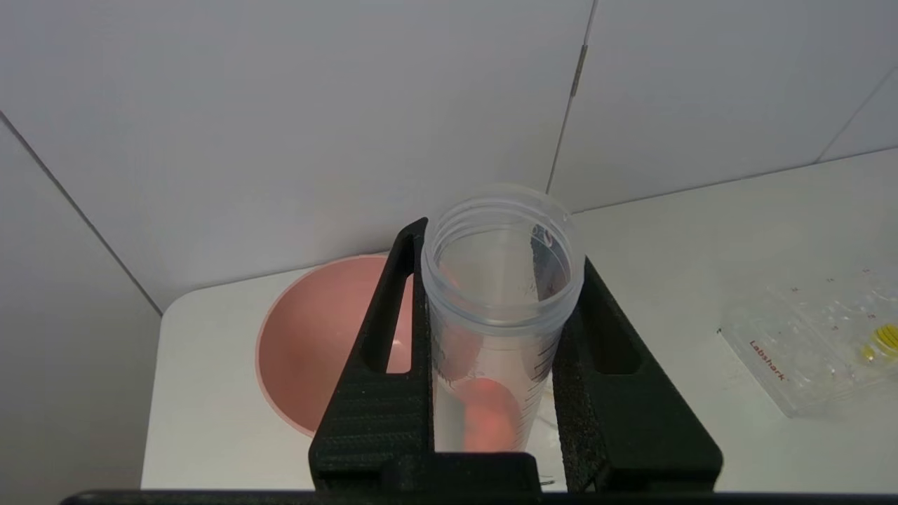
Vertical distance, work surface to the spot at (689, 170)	28 mm
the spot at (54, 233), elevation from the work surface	102 mm
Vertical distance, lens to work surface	365 mm
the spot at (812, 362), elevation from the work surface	30 mm
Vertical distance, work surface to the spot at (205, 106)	184 mm
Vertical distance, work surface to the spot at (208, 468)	0 mm
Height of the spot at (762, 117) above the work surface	85 mm
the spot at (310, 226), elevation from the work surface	55 mm
